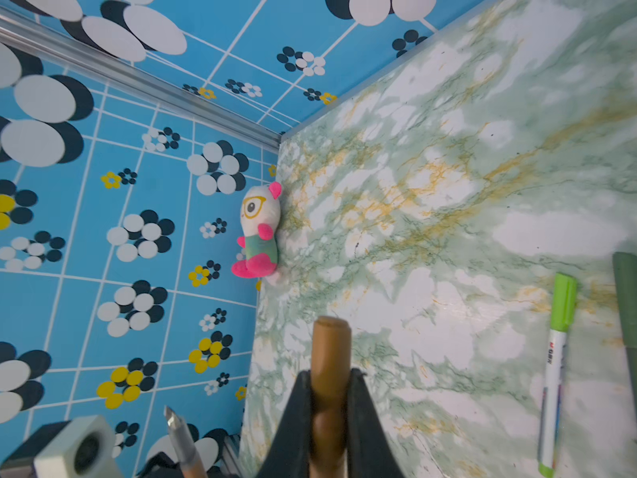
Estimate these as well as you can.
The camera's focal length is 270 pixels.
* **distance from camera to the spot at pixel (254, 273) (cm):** 59.7
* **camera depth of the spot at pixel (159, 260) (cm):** 59.7
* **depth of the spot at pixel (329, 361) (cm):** 8.0
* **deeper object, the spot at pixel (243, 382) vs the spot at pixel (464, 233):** spot at pixel (243, 382)
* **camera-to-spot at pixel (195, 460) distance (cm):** 18.3
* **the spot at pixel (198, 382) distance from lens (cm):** 64.0
